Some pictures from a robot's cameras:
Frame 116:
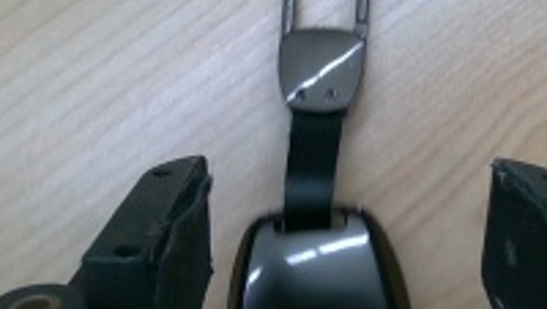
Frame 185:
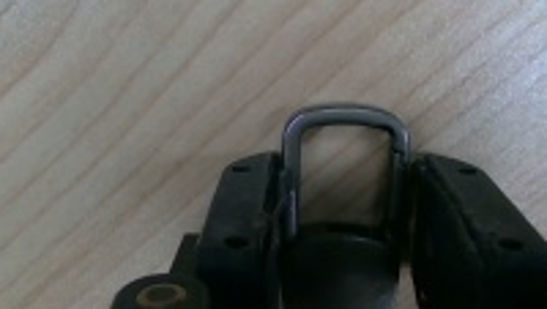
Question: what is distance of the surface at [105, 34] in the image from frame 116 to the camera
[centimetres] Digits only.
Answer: 16.1

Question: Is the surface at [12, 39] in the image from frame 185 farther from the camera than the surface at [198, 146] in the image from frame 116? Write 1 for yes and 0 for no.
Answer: 0

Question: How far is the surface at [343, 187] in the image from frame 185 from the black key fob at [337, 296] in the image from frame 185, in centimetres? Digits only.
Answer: 1.7

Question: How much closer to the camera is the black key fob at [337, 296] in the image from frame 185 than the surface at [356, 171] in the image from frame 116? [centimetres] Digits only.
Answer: 5.4

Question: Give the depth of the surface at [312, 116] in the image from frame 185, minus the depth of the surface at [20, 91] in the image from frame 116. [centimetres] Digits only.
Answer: -6.1

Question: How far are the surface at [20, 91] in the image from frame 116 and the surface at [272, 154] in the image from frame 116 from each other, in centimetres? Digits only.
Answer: 7.1

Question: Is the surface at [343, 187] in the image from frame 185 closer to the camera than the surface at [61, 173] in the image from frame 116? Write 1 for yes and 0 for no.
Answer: 1

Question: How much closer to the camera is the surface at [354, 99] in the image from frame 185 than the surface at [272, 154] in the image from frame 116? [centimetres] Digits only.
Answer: 4.6

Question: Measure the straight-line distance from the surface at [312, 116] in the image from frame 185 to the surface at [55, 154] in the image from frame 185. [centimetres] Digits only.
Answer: 4.6

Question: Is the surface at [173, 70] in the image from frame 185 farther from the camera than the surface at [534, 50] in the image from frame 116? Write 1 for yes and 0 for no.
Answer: 0

